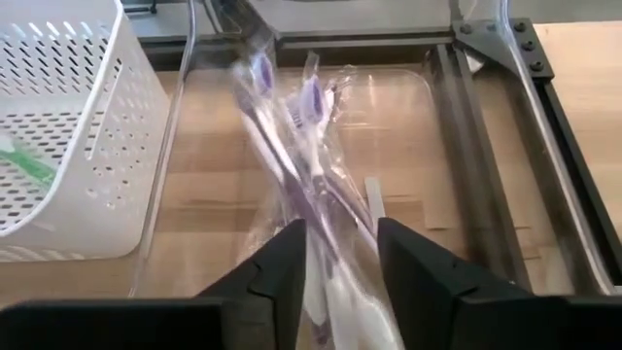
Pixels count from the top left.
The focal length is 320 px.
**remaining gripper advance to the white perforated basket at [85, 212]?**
About 0.033 m

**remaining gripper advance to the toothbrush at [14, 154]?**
About 0.115 m

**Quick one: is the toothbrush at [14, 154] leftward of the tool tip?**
Yep

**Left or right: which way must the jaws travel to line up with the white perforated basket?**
Left

